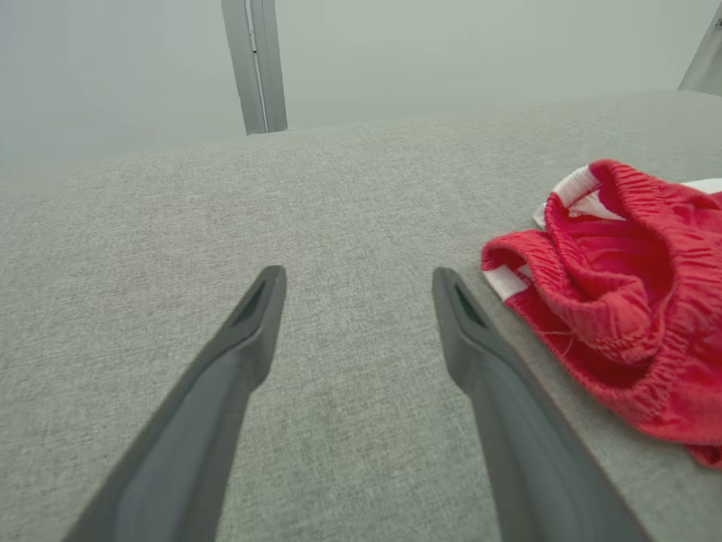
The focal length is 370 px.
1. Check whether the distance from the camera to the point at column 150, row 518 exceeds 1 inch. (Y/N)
Y
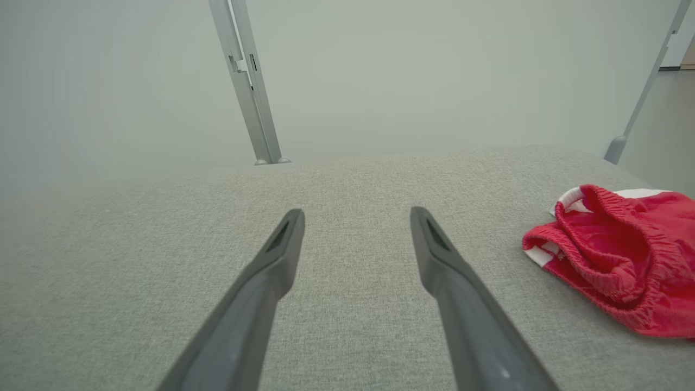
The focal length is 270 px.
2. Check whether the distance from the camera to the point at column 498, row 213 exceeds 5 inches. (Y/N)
Y
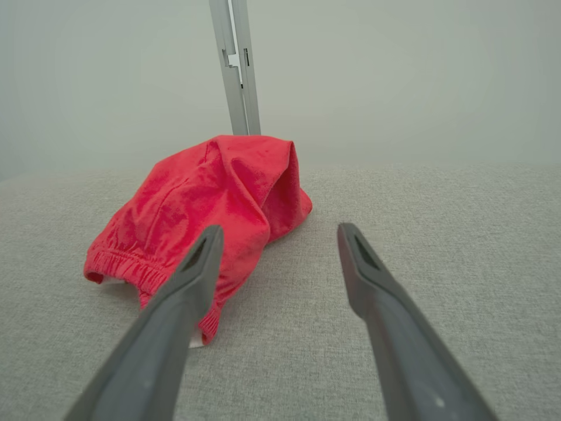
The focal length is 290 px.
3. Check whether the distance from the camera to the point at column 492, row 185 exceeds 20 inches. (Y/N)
N
